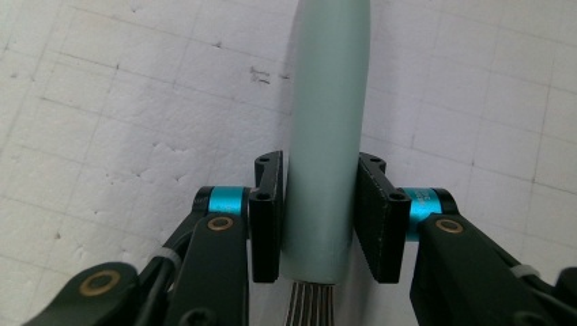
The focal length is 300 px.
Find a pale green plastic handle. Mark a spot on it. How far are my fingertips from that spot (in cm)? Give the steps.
Where the fingertips would meet: at (315, 179), depth ≈ 11.2 cm
Pale green plastic handle: at (335, 27), depth ≈ 8.3 cm
Forward = object depth - fingertip depth = 8.3 - 11.2 = -2.9 cm
Right of the fingertips ≈ 0.3 cm
Down from the fingertips ≈ -4.5 cm
Total distance = √(forward² + right² + down²) = √((-2.9)² + 0.3² + (-4.5)²) = 5.4 cm
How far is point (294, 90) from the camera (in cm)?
8.6
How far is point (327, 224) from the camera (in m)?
0.073
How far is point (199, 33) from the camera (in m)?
0.118
